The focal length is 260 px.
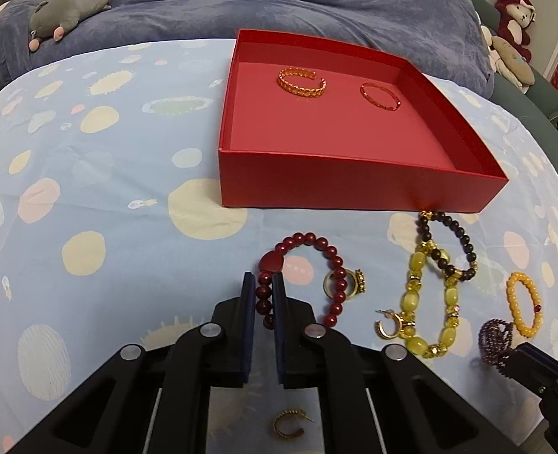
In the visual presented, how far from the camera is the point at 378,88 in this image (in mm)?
304

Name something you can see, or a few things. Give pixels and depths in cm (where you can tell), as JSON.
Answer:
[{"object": "gold chain bangle", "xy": [301, 82]}, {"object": "open red box", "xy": [348, 186], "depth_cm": 15.8}, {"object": "gold ring", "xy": [348, 282]}, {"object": "thin red bangle", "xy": [380, 96]}, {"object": "dark red bead bracelet", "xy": [323, 244]}]

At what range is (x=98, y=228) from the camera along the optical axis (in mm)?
145

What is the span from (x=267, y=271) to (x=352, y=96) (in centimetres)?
24.5

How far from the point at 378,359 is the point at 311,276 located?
0.270ft

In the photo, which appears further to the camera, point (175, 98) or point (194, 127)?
point (175, 98)

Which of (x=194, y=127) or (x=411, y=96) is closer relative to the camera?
(x=194, y=127)

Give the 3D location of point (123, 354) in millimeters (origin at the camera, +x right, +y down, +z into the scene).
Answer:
(-47, 40, 63)

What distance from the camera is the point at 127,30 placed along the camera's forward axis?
1.824 ft

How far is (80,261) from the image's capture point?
13.1 cm

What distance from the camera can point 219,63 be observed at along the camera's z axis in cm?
28.8

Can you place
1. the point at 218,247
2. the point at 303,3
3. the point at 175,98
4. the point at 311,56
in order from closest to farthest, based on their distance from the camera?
1. the point at 218,247
2. the point at 175,98
3. the point at 311,56
4. the point at 303,3

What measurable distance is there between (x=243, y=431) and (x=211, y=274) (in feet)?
0.293

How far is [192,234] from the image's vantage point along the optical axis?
0.509 feet

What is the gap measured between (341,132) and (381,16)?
1.121 m

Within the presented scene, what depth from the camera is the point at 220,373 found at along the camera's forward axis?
66mm

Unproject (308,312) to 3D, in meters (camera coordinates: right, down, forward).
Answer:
(0.011, 0.032, 0.094)

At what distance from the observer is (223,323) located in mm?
87
